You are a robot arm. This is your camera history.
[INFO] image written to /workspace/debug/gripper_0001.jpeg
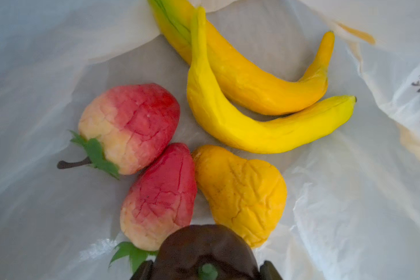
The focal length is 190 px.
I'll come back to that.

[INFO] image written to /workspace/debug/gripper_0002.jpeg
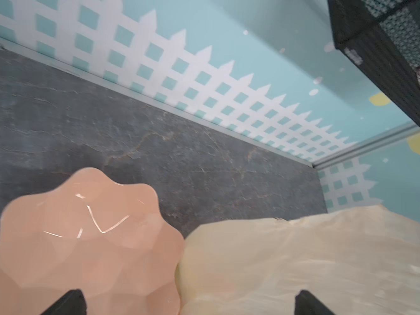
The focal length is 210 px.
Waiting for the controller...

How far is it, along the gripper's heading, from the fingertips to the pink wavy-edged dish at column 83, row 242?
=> Roughly 19.5 centimetres.
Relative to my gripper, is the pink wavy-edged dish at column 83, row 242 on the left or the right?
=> Left, I think.
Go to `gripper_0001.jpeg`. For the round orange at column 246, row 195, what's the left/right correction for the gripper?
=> Around 3.0 centimetres right.
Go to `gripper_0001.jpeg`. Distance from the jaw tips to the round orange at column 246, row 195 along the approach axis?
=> 5.2 centimetres more.
